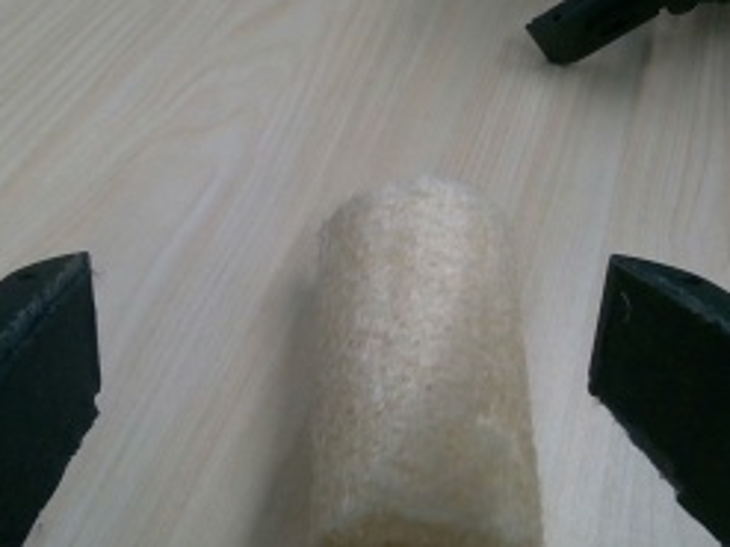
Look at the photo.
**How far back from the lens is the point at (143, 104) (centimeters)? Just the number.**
22.0

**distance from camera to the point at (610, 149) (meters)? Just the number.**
0.238

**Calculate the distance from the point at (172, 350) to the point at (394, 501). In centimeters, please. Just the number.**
8.4

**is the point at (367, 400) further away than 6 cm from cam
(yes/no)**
yes

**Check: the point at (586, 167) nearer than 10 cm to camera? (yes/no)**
no

